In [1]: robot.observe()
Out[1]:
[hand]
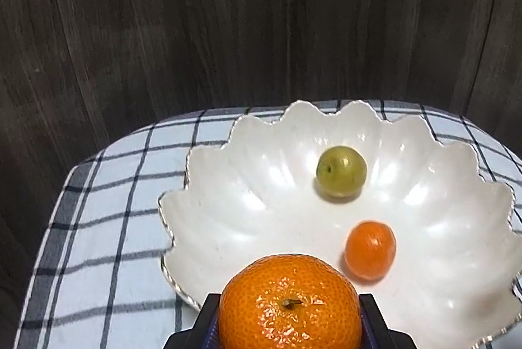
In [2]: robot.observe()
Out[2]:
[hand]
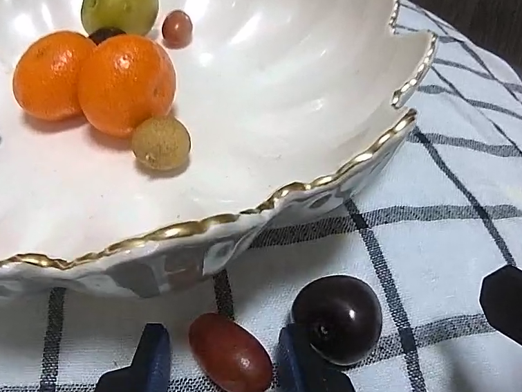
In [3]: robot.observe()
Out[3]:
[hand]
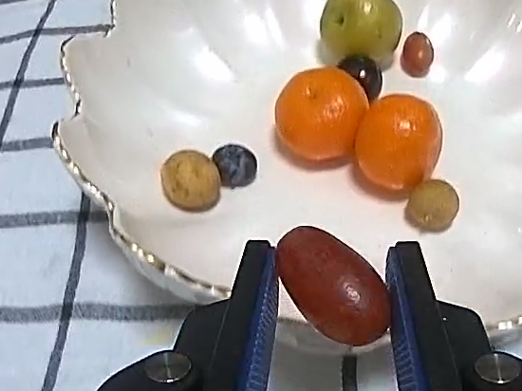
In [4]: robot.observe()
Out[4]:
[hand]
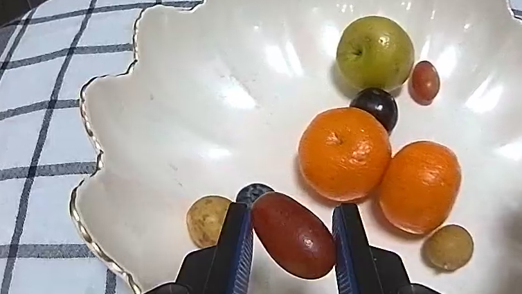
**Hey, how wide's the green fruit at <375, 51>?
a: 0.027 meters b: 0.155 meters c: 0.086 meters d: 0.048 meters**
d: 0.048 meters

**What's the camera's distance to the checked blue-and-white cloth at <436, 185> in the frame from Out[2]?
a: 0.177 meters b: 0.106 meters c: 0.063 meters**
a: 0.177 meters

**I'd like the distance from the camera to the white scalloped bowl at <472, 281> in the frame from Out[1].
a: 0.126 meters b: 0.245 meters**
b: 0.245 meters

